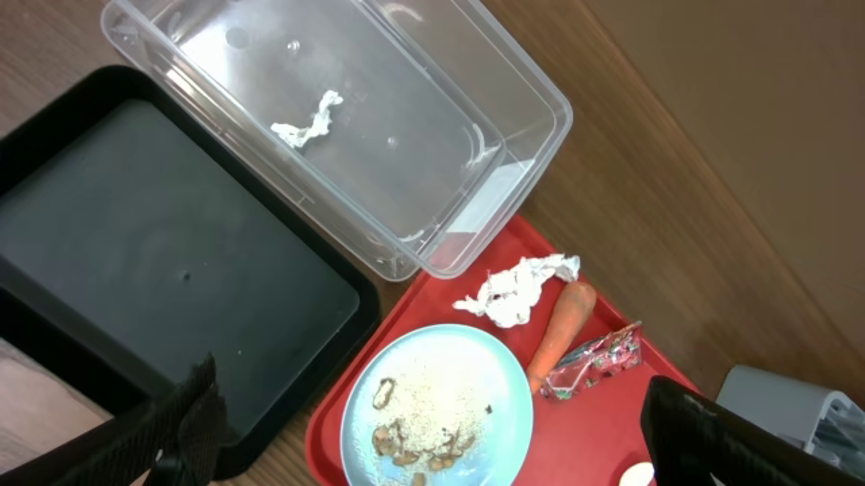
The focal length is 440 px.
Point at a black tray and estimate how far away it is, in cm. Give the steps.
Pixel: (149, 270)
Endpoints: (60, 376), (248, 171)
Span in pixels = sqrt((248 - 60)**2 + (376 - 171)**2) = 278 px
Real span ~ 19.9 cm
Depth = focal length * real span / span in pixels = 440 * 19.9 / 278 = 31.5 cm
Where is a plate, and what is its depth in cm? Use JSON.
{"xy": [503, 397], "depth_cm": 42.8}
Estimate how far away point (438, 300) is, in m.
0.415
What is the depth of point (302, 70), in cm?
38.6
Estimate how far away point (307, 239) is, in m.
0.375
